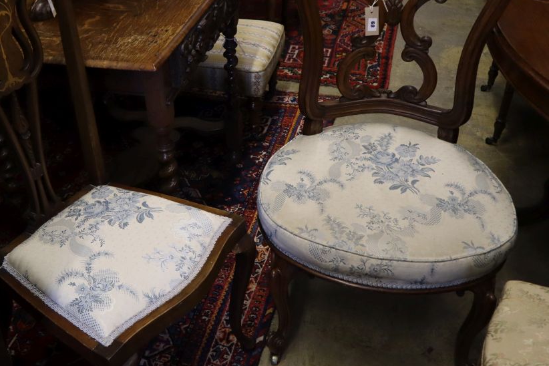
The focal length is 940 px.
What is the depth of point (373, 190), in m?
1.880
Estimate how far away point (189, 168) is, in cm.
263.6
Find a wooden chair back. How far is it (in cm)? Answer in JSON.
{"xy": [16, 55], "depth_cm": 169.8}
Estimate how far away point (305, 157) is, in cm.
196.8
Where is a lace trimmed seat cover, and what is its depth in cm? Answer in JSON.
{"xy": [386, 208], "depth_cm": 184.0}
